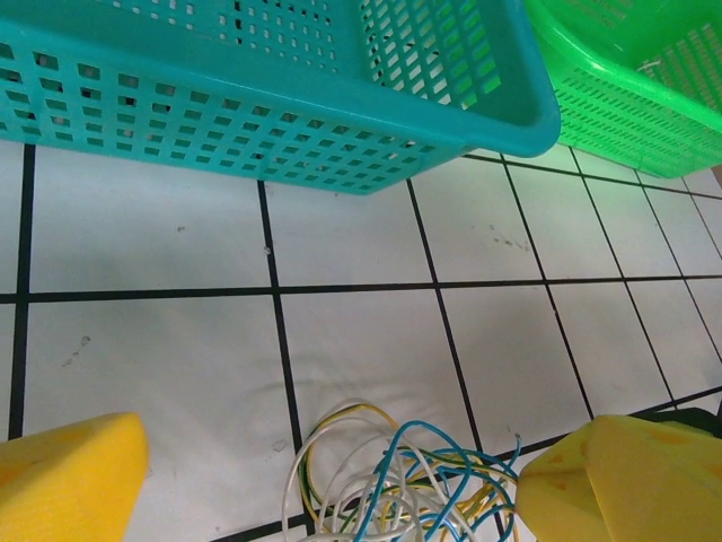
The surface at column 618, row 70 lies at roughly 0.270 meters from the camera.
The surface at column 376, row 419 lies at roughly 0.215 meters from the camera.
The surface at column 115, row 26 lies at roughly 0.106 meters from the camera.
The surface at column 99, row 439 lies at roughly 0.079 meters from the camera.
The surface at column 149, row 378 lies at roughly 0.176 meters from the camera.
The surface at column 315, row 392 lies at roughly 0.206 meters from the camera.
